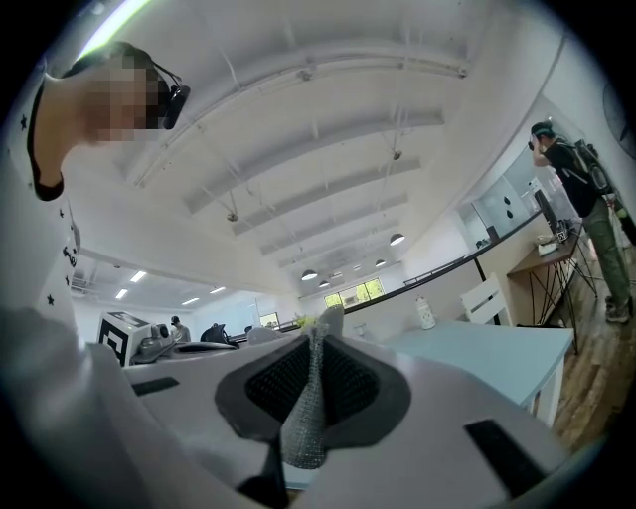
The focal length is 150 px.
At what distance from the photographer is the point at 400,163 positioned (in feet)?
10.946

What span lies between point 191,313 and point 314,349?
7.585 metres

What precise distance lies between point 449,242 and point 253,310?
665.5 centimetres

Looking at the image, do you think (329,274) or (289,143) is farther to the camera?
(329,274)

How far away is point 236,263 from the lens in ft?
12.237

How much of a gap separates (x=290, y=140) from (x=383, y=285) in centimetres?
554.1

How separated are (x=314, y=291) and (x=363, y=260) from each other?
7.781ft

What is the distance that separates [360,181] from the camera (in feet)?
11.342

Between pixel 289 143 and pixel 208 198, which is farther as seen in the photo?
pixel 208 198

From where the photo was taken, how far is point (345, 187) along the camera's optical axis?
3482 millimetres

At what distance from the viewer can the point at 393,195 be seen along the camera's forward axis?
14.255ft

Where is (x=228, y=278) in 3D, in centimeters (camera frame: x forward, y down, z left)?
(329.9, 46.0, 216.6)

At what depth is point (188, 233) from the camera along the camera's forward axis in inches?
96.69

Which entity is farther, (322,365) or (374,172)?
(374,172)

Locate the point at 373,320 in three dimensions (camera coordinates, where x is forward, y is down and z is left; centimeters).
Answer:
(88.0, 38.4, -34.8)

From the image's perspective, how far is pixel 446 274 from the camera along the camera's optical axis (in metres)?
0.853

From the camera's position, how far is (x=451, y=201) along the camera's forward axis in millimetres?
2862
